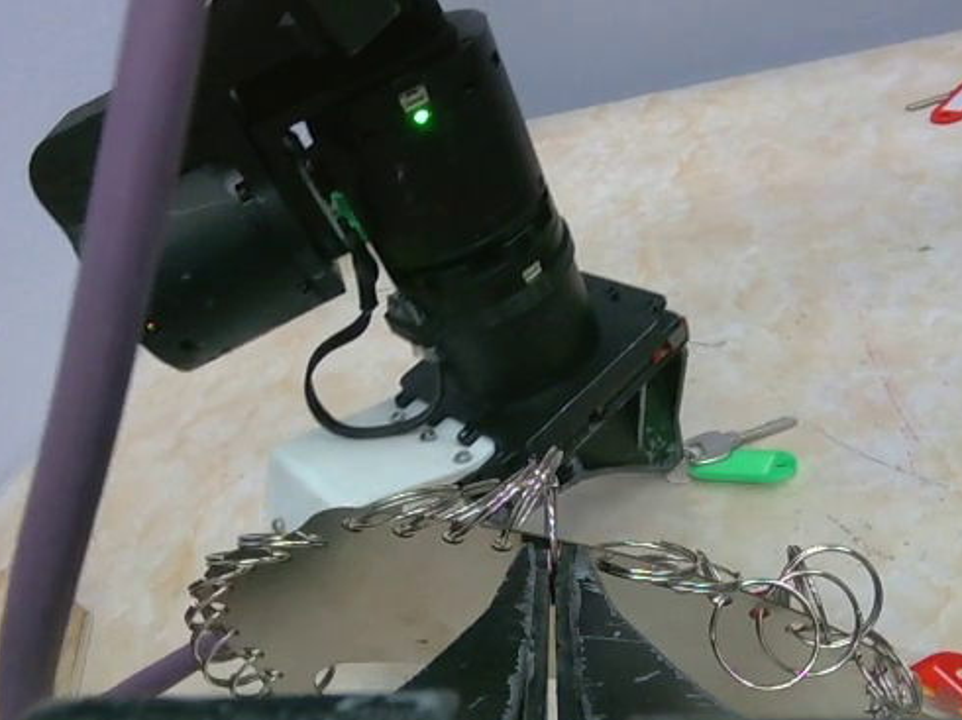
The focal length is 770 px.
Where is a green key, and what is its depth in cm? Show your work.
Position in the image: (752, 465)
Edge pixels: (690, 465), (796, 465)
Size in pixels = 796 - 690 = 106 px
Actual size ~ 4.5 cm
Depth = focal length * actual size / size in pixels = 770 * 4.5 / 106 = 32.7 cm
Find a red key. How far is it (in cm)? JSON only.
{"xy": [949, 673], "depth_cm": 24.6}
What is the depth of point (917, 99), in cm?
51.3
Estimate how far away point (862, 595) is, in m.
0.279
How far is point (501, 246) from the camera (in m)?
0.220
